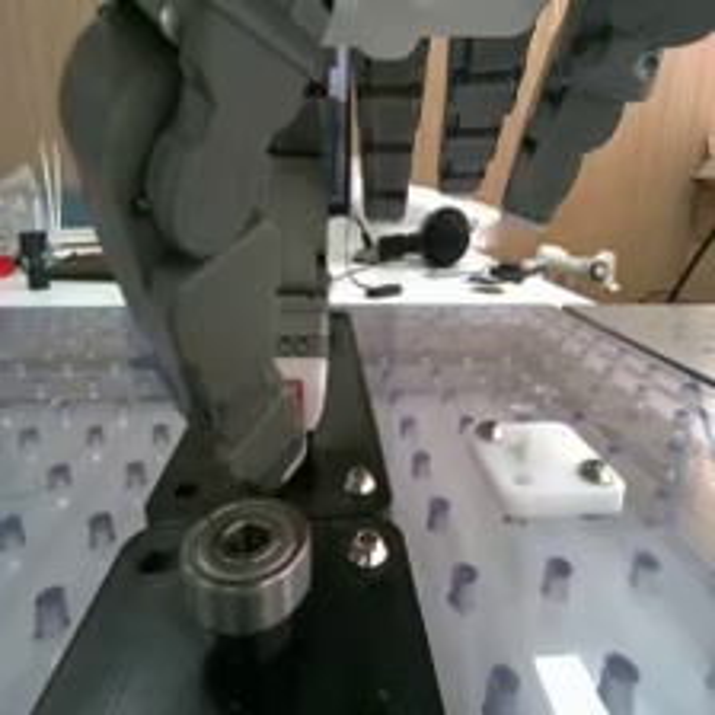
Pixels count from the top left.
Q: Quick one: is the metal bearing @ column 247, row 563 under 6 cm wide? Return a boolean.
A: True
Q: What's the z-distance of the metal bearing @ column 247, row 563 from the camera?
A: 7.8 cm
